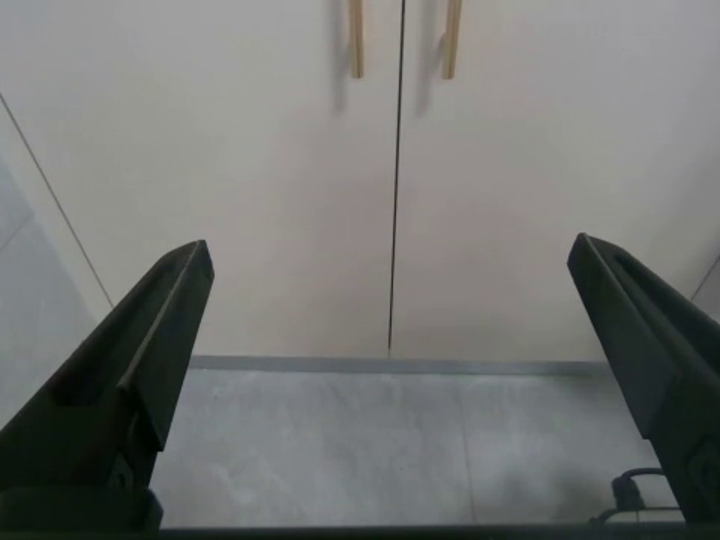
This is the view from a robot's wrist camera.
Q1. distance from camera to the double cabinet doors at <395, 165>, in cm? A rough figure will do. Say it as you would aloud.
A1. fifty-one centimetres

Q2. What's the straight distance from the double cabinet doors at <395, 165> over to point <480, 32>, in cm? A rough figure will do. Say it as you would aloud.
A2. fifteen centimetres

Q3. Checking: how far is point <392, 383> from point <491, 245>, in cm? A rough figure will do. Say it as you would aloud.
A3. thirty-five centimetres

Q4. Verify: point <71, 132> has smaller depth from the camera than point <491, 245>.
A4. yes

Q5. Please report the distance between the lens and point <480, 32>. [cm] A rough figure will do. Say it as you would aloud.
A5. forty-one centimetres

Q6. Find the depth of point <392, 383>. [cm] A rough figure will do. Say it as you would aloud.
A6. eighty-three centimetres

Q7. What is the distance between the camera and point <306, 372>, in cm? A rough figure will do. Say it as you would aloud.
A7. eighty-four centimetres

